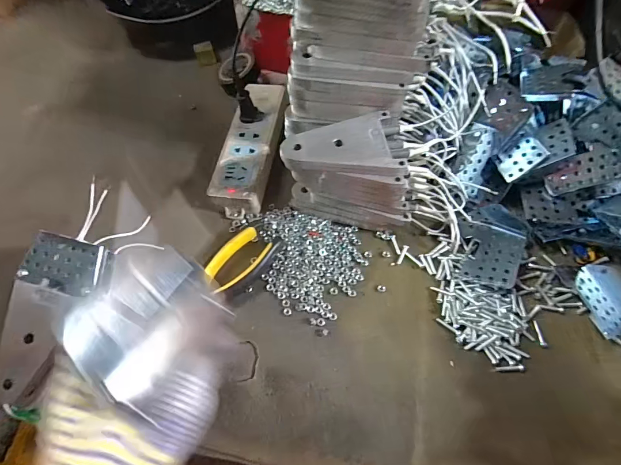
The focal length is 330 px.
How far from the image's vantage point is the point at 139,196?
1.173ft

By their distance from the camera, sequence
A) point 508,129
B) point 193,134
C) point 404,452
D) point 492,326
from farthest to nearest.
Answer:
point 193,134 > point 508,129 > point 492,326 > point 404,452

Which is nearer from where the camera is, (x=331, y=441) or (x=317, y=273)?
(x=331, y=441)

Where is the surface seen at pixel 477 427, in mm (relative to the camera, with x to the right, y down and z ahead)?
(134, 158, 264)

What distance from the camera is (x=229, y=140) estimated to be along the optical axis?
381 millimetres

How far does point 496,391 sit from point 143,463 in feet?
0.879

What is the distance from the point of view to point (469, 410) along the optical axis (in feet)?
0.885

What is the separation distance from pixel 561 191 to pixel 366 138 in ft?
0.702

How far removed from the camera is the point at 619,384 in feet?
0.916

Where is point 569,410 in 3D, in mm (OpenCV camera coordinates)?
(214, 147, 271)

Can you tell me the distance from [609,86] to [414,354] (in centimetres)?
33.7

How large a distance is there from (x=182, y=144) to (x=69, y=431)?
338 mm

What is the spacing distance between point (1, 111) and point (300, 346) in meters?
0.491

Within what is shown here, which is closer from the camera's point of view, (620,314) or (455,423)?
(455,423)

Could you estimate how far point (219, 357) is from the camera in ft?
0.738

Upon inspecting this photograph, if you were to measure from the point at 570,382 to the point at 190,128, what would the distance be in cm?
49.4

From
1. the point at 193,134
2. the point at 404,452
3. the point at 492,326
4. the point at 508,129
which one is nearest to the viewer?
the point at 404,452

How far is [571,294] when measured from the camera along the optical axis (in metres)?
0.306

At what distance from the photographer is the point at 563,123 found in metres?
0.326

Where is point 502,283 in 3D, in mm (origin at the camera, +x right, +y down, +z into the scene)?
(175, 46, 299)

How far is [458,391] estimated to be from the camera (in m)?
0.276

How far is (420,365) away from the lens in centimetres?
28.4
